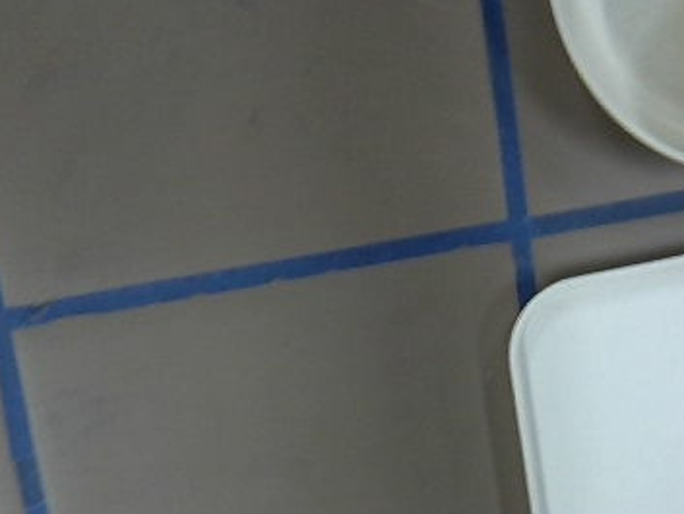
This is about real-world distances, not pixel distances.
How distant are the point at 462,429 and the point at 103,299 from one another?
6.93 inches

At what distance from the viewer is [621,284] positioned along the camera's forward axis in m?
0.424

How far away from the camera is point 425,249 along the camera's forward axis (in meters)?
0.413

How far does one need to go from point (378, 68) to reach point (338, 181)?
5.2cm

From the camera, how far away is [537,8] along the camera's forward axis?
1.344ft

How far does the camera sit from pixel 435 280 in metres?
0.415

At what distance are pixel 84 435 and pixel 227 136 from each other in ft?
0.485

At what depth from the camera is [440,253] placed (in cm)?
41.4

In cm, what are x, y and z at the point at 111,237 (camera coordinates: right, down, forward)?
(-10.0, -0.8, 39.5)

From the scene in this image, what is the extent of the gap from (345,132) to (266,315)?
0.292ft

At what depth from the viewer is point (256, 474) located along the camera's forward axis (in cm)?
41.2

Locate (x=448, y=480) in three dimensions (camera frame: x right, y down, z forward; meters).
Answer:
(0.051, 0.107, 0.424)

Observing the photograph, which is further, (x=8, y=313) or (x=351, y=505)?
(x=351, y=505)

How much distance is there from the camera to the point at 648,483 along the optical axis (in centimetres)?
43.4

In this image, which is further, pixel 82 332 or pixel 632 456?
pixel 632 456

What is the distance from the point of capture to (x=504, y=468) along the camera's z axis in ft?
1.400

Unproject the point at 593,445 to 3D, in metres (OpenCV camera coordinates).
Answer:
(0.123, 0.092, 0.429)

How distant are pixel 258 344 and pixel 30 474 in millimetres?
118

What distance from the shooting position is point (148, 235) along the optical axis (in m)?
0.397

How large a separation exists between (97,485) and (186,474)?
1.58 inches

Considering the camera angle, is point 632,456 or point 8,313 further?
point 632,456
